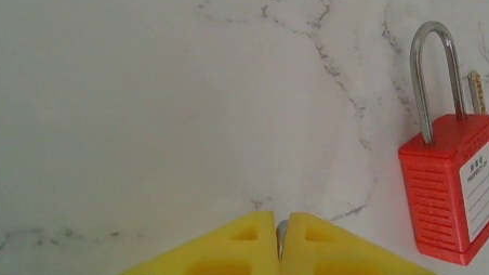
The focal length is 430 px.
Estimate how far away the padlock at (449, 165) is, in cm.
15.4
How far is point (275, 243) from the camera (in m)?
0.078
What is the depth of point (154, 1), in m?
0.094
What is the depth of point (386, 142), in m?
0.152
